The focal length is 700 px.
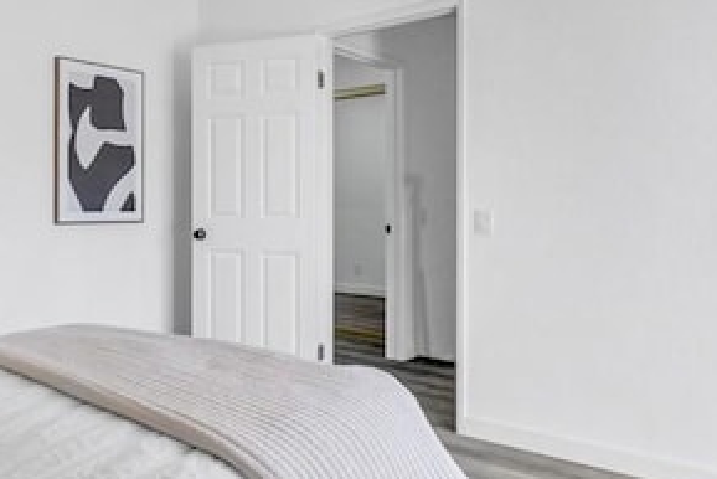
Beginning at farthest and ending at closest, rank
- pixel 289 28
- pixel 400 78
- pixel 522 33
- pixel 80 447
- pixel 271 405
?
pixel 400 78
pixel 289 28
pixel 522 33
pixel 271 405
pixel 80 447

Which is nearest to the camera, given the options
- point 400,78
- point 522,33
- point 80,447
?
point 80,447

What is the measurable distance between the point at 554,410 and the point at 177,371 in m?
2.11

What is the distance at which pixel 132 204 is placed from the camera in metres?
3.83

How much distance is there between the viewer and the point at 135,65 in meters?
3.82

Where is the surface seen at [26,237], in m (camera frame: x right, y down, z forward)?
(-1.66, 0.00, 3.25)

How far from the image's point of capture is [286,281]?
3.84 meters

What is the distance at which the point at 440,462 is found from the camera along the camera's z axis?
1.74 m

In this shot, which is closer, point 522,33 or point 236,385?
point 236,385

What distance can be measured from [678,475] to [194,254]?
8.02 feet

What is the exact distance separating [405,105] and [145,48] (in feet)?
6.18

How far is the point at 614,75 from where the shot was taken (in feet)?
10.4

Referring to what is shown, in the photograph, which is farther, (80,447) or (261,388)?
(261,388)

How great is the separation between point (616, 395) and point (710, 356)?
38 cm

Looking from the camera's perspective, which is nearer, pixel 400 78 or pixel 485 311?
pixel 485 311

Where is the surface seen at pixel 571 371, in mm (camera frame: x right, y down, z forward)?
(856, 549, 3328)

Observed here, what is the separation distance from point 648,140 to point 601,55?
0.40m

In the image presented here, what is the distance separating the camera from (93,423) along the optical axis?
1.38 meters

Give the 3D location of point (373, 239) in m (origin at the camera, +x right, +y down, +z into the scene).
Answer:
(0.09, -0.01, 7.50)

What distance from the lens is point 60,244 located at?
3.43 m

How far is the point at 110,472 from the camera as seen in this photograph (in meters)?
1.18

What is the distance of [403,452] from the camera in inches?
64.4

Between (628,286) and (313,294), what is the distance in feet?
4.73
